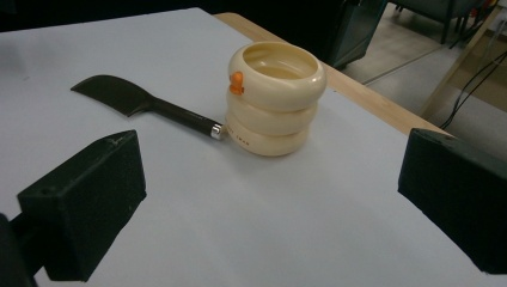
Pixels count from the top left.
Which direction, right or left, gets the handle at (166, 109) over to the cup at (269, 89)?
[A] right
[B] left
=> [A]
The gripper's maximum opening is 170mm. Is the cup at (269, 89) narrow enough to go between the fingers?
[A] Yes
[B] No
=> [A]
